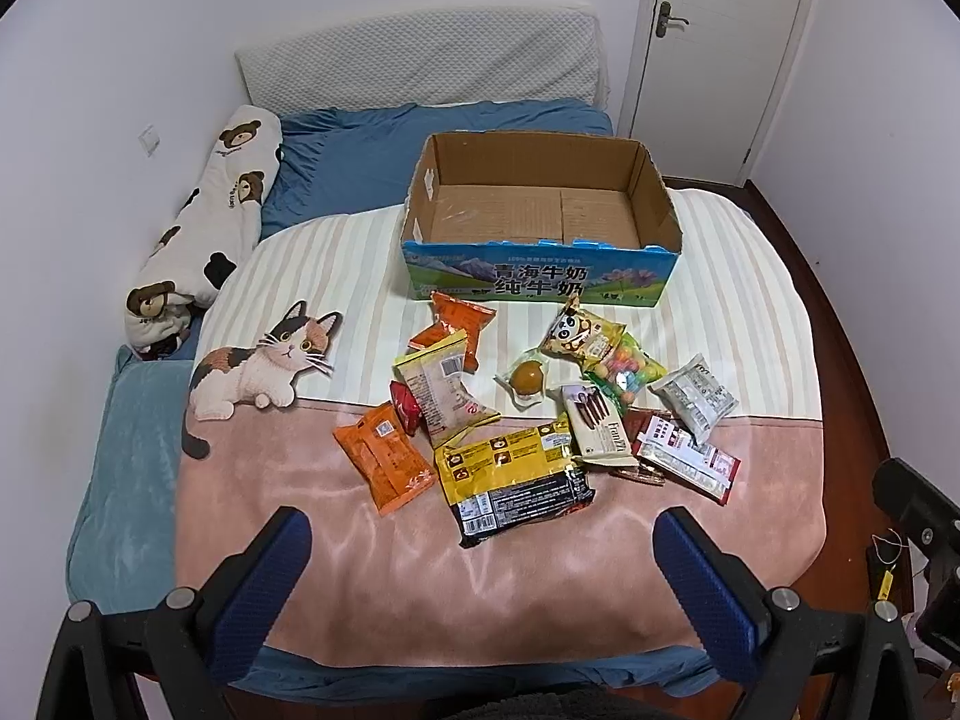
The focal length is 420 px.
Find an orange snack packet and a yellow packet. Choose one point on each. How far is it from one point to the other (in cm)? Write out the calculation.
Orange snack packet: at (375, 444), depth ≈ 42.8 cm
Yellow packet: at (432, 373), depth ≈ 43.6 cm
Difference in the image plane ≈ 9.6 cm
Depth difference = 43.6 − 42.8 = 0.8 cm
Straight-line distance = √(difference in the image plane² + depth difference²) = √(9.6² + 0.8²) = 9.6 cm
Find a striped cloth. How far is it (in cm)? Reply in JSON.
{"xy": [731, 305], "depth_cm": 48.2}
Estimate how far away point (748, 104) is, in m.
1.318
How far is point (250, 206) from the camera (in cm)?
101.1
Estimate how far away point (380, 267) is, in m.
0.529
